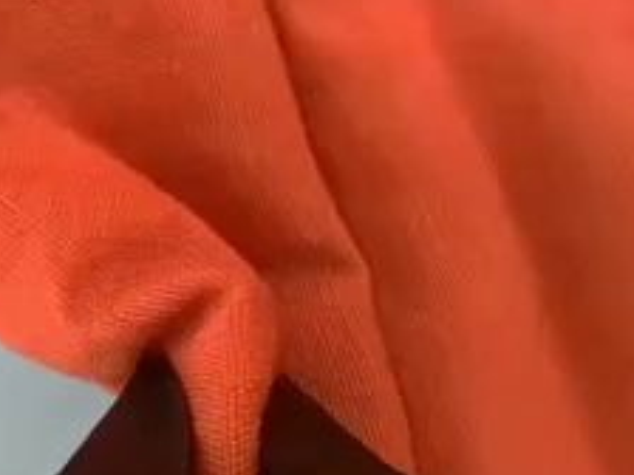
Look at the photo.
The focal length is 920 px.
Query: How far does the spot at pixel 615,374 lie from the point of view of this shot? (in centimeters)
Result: 12.3 cm
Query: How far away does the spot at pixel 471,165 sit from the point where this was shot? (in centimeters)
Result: 12.2 cm
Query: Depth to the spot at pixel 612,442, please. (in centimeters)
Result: 12.4 cm
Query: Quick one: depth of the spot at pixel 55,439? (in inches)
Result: 6.3 in
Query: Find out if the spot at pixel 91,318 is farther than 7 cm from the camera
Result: yes
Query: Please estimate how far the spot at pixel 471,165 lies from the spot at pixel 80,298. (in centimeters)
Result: 5.2 cm
